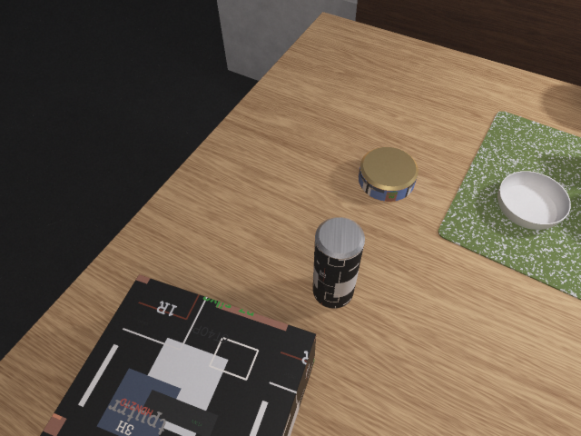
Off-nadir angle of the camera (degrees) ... 35
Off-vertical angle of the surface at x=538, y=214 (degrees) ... 90
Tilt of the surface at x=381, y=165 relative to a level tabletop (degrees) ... 0
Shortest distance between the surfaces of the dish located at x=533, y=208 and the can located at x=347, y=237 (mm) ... 241
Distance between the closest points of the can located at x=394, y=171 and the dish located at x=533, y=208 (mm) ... 115
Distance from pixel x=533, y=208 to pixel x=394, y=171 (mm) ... 205
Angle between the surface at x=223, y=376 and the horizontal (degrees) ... 0
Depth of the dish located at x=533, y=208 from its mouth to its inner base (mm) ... 23
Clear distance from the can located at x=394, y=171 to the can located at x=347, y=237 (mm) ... 135
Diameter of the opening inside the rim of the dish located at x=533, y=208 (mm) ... 92
